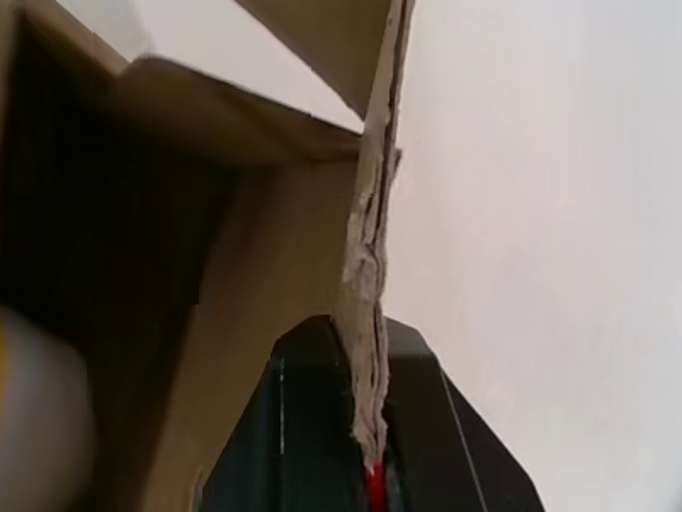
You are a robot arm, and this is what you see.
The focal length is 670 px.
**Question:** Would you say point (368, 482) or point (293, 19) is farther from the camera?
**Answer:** Of point (368, 482) and point (293, 19), the camera is farther from point (293, 19).

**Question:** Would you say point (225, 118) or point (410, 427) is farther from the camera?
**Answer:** Of point (225, 118) and point (410, 427), the camera is farther from point (225, 118).

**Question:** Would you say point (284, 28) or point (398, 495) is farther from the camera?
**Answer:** Of point (284, 28) and point (398, 495), the camera is farther from point (284, 28).

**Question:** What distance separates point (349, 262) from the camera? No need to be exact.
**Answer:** From the viewpoint of this photo, point (349, 262) is 7 cm away.

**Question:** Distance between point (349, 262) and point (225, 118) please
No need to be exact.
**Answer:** The distance from point (349, 262) to point (225, 118) is 7 cm.

